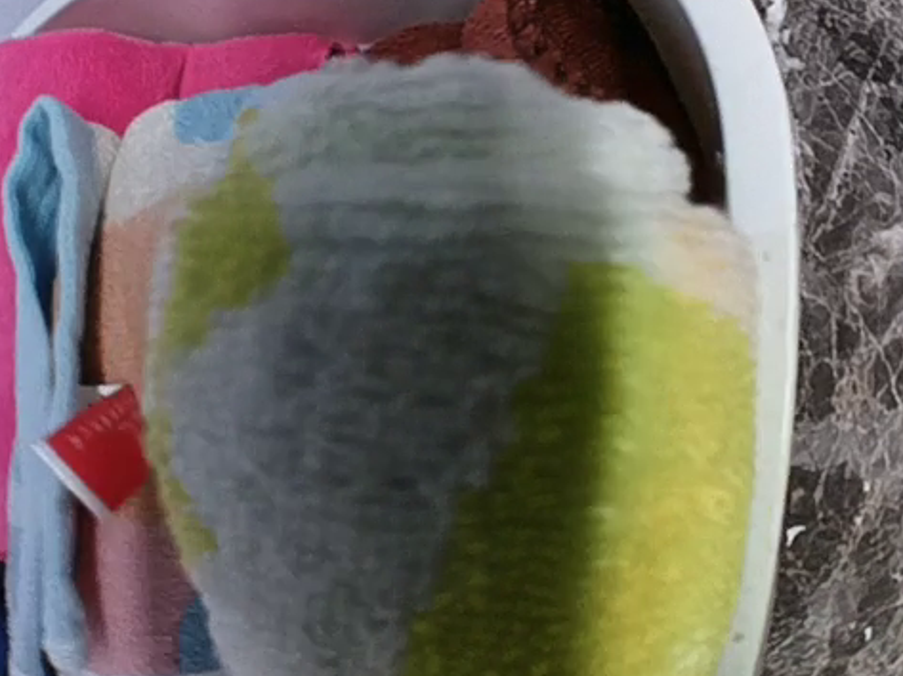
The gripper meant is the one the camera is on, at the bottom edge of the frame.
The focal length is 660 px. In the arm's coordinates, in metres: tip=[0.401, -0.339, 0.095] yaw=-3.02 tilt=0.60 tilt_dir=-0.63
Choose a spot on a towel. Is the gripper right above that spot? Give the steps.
Towel: pixel (451, 390)
Where the gripper would land: (633, 524)
Error right in the image ≈ 0.012 m (measured parallel to the ground, though from here the point appears left of the landing spot)
Error up in the image ≈ 0.049 m
Image right, in the arm's axes = (cos(yaw), sin(yaw)) = (cos(-3.02), sin(-3.02)) = (-0.993, -0.121)
Image up, in the arm's axes = (-sin(yaw), cos(yaw)) = (0.121, -0.993)
Move = error right · image right + error up · image up = 0.012 · (-0.993, -0.121) + 0.049 · (0.121, -0.993) = (-0.006, -0.050) m
Goal = tip + move = (0.401, -0.339) + (-0.006, -0.050) = (0.395, -0.389) m
Length of the move = √((-0.006)² + (-0.050)²) = 0.050 m
Lined up (within 0.02 m)? 0.050 ≥ 0.02, so no
